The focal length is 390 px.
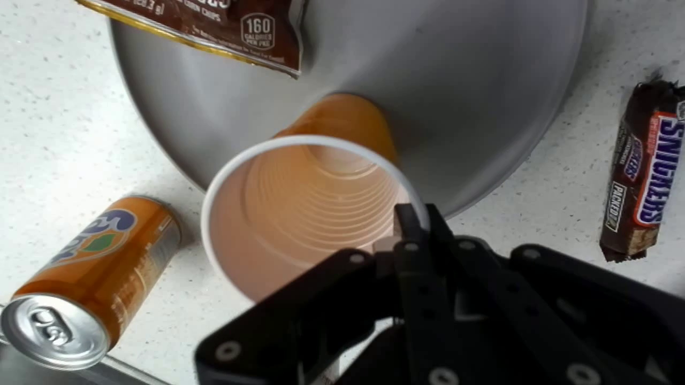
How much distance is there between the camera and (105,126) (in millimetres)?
260

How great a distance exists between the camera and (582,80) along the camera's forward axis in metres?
0.24

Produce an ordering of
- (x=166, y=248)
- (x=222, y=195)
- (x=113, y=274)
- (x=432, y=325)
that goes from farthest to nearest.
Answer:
1. (x=166, y=248)
2. (x=113, y=274)
3. (x=222, y=195)
4. (x=432, y=325)

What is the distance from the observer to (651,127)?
23.2cm

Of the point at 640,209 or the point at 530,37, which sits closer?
the point at 530,37

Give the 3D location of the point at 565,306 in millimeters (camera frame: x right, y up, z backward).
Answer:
(64, -35, -114)

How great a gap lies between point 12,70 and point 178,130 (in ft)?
0.35

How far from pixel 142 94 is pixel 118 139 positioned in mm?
48

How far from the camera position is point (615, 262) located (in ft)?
1.02

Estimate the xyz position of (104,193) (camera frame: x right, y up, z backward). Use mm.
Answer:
(-175, -4, -283)

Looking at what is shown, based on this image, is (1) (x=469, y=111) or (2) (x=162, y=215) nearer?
(1) (x=469, y=111)

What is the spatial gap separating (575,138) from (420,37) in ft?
0.42

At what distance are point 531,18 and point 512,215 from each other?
13.7cm

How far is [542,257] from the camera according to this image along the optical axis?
117 millimetres

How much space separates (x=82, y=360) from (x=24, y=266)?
15.6 centimetres

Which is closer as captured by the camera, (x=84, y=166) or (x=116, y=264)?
(x=116, y=264)

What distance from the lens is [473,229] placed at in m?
0.30

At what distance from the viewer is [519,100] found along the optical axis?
244 millimetres

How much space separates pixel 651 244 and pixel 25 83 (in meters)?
0.43

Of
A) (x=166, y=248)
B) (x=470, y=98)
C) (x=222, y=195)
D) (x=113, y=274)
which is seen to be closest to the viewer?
(x=222, y=195)

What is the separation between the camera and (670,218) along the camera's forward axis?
291mm

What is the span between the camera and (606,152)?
0.27 metres

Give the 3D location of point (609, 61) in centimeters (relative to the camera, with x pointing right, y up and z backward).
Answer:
(16.2, 7.8, -24.0)
